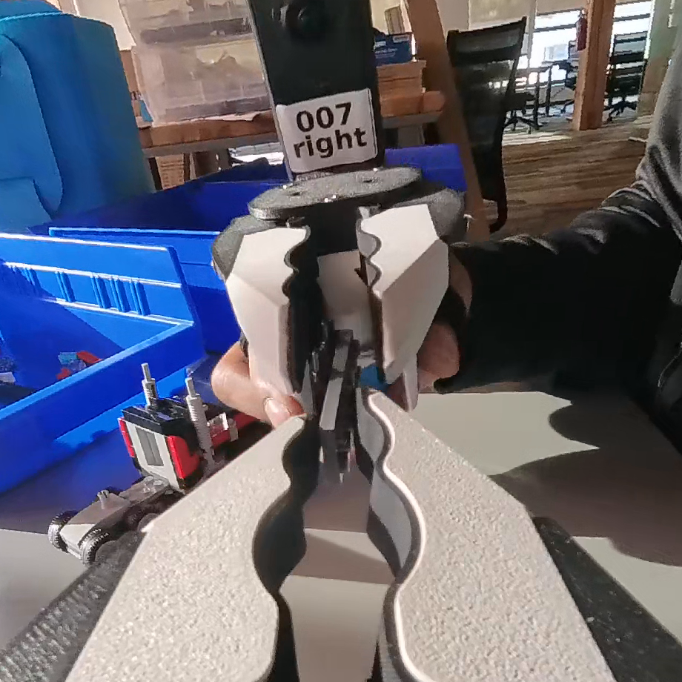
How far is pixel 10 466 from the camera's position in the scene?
1.101ft

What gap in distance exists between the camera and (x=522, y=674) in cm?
6.5

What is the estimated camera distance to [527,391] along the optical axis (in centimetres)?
40.4

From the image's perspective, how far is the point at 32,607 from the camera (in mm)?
253

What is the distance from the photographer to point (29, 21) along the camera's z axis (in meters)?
0.593

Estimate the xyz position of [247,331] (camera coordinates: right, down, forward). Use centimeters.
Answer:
(-2.7, 0.0, 18.0)

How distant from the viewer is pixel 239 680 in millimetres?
64

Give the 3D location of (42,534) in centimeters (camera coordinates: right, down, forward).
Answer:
(-16.2, 10.6, 30.6)

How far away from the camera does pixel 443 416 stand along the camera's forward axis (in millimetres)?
381

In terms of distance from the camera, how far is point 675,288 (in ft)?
1.078

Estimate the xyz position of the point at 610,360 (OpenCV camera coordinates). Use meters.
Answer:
(0.160, 0.016, 0.362)

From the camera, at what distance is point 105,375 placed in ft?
1.244
